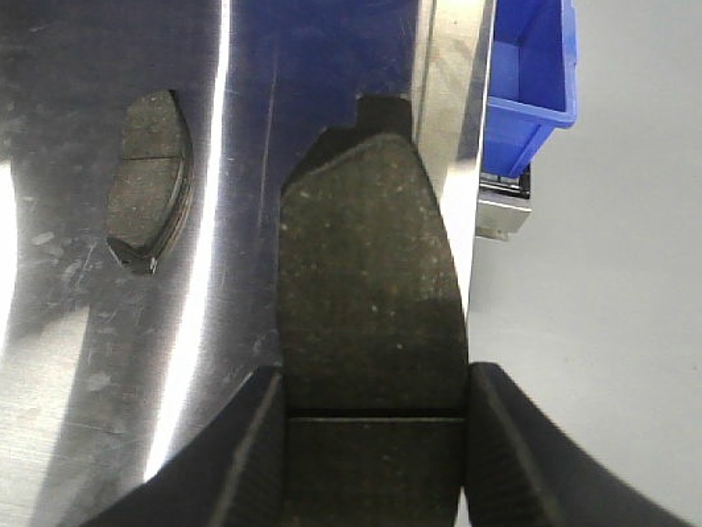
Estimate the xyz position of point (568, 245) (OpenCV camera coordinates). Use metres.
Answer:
(0.441, -0.038, 1.319)

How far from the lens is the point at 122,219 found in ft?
1.102

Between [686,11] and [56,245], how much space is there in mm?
1817

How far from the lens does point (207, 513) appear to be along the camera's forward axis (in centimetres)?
7.4

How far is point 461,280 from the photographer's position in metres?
0.336

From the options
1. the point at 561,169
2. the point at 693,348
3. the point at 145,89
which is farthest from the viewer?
the point at 561,169

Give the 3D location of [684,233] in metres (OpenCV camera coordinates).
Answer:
(0.693, -0.063, 1.348)

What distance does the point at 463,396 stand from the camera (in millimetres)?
133

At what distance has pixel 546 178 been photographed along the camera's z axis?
1.403 meters

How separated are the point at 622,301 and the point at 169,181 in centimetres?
111.2

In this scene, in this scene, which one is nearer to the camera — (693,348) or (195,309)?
(195,309)

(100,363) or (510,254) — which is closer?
(100,363)

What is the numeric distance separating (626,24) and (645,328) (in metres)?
0.863

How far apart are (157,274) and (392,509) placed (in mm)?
224

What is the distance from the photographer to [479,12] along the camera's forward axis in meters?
0.434

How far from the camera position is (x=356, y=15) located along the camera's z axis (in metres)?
0.433

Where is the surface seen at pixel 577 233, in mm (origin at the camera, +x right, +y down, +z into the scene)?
(466, -63, 1337)

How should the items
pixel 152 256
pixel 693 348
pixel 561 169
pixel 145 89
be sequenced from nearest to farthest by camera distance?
pixel 152 256 < pixel 145 89 < pixel 693 348 < pixel 561 169

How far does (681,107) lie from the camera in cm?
152.6

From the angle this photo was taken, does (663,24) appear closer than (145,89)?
No

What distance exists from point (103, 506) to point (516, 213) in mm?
893

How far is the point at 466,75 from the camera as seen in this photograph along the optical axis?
40.4cm

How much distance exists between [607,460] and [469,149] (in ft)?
3.017
